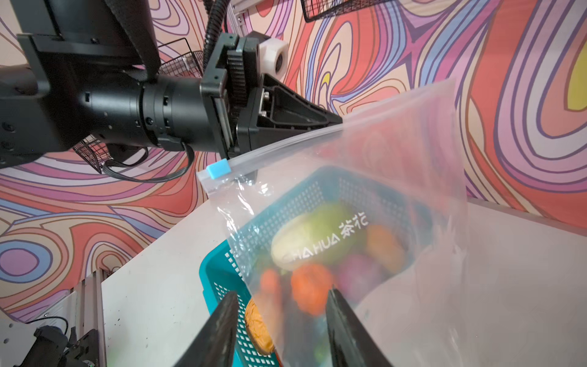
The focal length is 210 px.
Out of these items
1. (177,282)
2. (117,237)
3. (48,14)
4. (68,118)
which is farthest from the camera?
(117,237)

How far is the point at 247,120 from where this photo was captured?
149mm

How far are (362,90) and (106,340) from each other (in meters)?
0.792

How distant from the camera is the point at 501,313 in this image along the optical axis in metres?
0.293

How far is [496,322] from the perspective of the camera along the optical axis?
0.288m

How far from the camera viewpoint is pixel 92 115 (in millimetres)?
154

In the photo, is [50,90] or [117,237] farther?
[117,237]

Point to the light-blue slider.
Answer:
[219,168]

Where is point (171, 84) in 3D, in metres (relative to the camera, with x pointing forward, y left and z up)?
(0.155, 0.083, 0.070)

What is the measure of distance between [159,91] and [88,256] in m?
0.685

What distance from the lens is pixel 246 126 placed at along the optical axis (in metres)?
0.146

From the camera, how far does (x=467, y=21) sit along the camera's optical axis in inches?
13.28

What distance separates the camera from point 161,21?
1.840 feet

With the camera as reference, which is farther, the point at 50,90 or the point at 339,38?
the point at 339,38

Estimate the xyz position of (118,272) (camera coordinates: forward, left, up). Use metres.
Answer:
(0.578, 0.458, -0.236)

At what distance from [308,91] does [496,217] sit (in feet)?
1.752

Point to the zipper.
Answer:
[285, 143]

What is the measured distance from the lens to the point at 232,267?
0.411 m

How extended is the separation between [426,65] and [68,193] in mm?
876
